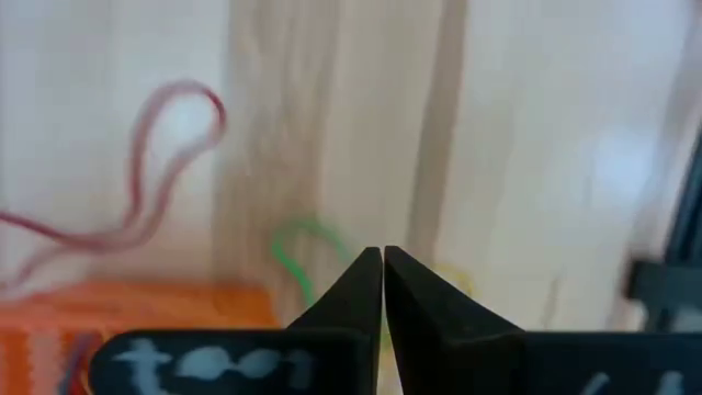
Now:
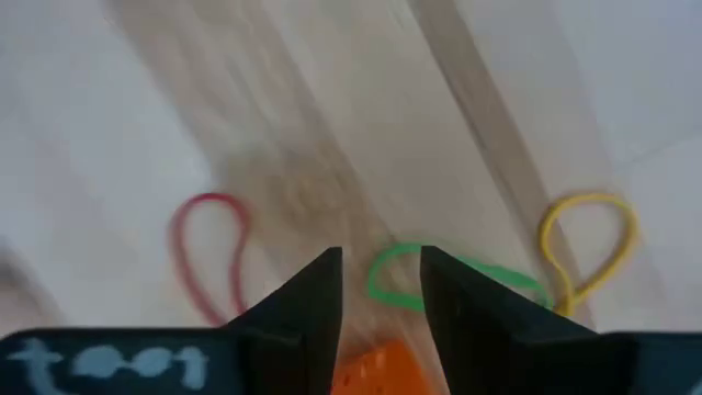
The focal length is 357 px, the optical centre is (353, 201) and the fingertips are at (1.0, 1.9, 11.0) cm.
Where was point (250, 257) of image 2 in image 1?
[200, 163]
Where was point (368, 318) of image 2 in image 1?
[257, 268]
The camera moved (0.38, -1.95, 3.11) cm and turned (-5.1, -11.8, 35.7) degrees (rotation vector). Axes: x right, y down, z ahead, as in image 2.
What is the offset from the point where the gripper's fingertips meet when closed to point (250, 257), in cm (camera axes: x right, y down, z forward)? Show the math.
Match in image 1: (200, 163)
Lens distortion: small
Without the rotation = (200, 163) rotated by (5.1, 11.8, -35.7) degrees = (273, 206)
Parallax in y = 206 - 257 = -51 px
Pixels from centre = 206 - 201 = 5 px
Depth = (focal length * move down - pixels from centre * move ahead) / parallax = (357 * (-1.95) - 5 * 3.11) / (-51) = (-696.15 - 15.55) / (-51) = -711.7 / (-51) = 14.0 cm
Right of the camera = (x - centre x) * depth / focal length = (250 - 353) * 14.0 / 357 = -4.0 cm
Down from the camera = (y - centre y) * depth / focal length = (257 - 201) * 14.0 / 357 = 2.2 cm
Offset = (right, down, depth) - fingertips = (-4.0, 2.2, 14.0) - (1.0, 1.9, 11.0) = (-5.0, 0.3, 3.0) cm
If I closed now, would that point be between the fingertips? no
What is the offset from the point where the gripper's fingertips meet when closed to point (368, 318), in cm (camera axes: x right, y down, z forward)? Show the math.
Match in image 1: (257, 268)
Lens distortion: small
Without the rotation = (257, 268) rotated by (5.1, 11.8, -35.7) degrees = (374, 256)
Parallax in y = 256 - 318 = -62 px
Pixels from centre = 256 - 201 = 55 px
Depth = (focal length * move down - pixels from centre * move ahead) / parallax = (357 * (-1.95) - 55 * 3.11) / (-62) = (-696.15 - 171.05) / (-62) = -867.2 / (-62) = 14.0 cm
Right of the camera = (x - centre x) * depth / focal length = (368 - 353) * 14.0 / 357 = 0.6 cm
Down from the camera = (y - centre y) * depth / focal length = (318 - 201) * 14.0 / 357 = 4.6 cm
Offset = (right, down, depth) - fingertips = (0.6, 4.6, 14.0) - (1.0, 1.9, 11.0) = (-0.4, 2.7, 3.0) cm
If I closed now, would that point be between the fingertips? no
